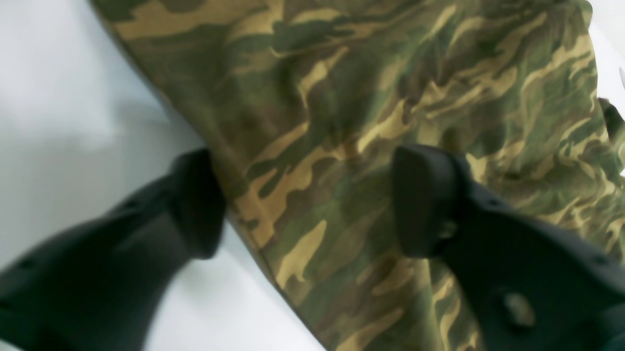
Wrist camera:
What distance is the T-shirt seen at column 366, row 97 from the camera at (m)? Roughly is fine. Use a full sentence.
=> From where the picture was taken, the T-shirt seen at column 366, row 97 is about 0.14 m away.
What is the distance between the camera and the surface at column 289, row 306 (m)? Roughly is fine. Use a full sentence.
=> The camera is separated from the surface at column 289, row 306 by 0.12 m.
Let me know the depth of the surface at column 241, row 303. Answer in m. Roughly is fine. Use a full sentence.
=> From where the picture was taken, the surface at column 241, row 303 is about 0.11 m away.
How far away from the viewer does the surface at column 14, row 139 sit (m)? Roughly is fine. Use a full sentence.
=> Seen from the camera, the surface at column 14, row 139 lies at a depth of 0.09 m.
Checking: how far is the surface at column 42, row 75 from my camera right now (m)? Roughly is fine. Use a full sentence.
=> The z-distance from the camera to the surface at column 42, row 75 is 0.10 m.
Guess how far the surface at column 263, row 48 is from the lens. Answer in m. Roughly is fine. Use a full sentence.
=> As far as I can tell, the surface at column 263, row 48 is 0.13 m from the camera.
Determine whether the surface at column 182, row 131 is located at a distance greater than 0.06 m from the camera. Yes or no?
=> yes
